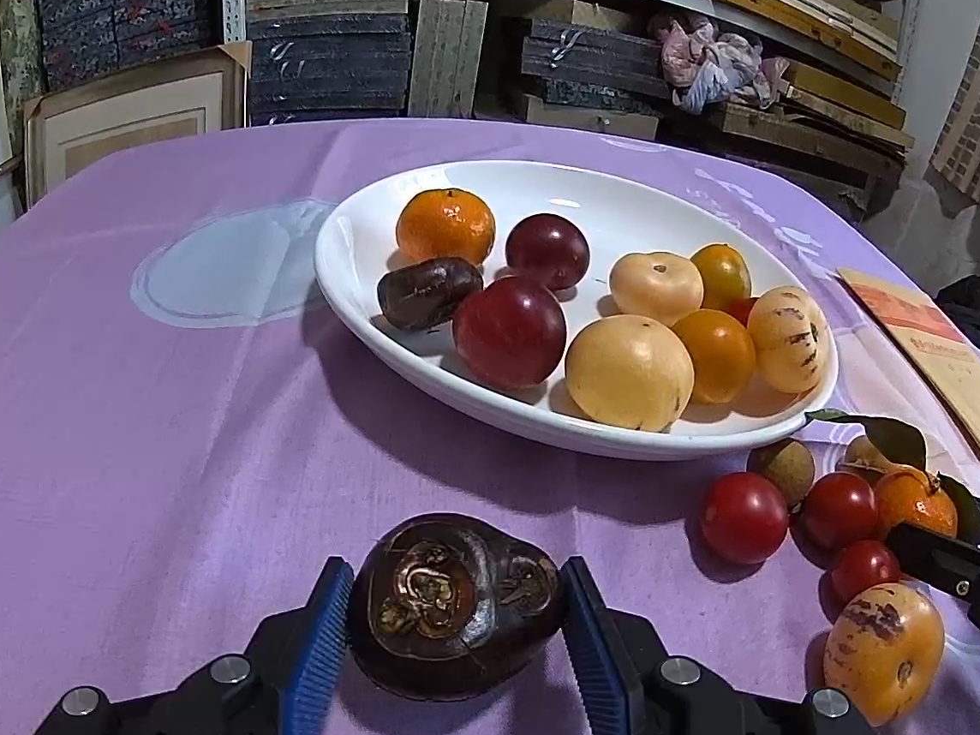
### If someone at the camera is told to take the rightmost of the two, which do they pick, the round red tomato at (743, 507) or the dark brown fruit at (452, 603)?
The round red tomato.

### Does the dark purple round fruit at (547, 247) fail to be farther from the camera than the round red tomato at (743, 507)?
No.

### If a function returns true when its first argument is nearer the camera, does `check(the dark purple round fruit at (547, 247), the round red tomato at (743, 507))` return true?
No.

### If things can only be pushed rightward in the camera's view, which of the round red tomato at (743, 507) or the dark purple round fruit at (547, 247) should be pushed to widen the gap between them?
The round red tomato.

